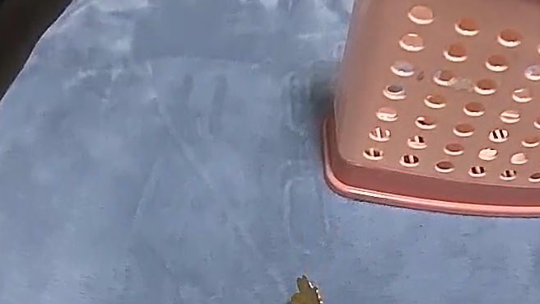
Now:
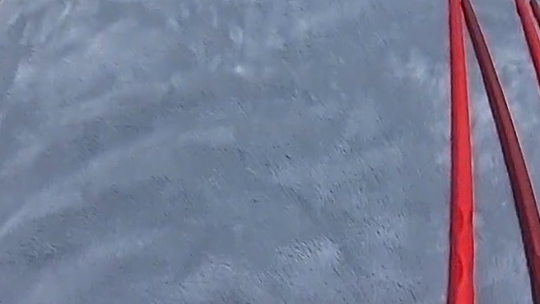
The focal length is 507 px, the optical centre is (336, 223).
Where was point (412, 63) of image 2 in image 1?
out of view
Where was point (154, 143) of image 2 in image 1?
out of view
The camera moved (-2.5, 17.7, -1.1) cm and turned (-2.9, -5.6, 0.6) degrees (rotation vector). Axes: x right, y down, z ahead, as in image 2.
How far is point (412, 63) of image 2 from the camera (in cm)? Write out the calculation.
Same point in image 1: out of view, so can't triangulate
Estimated depth ~ 20.5 cm
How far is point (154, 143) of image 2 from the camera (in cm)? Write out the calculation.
Same point in image 1: out of view, so can't triangulate
Estimated depth ~ 17.4 cm
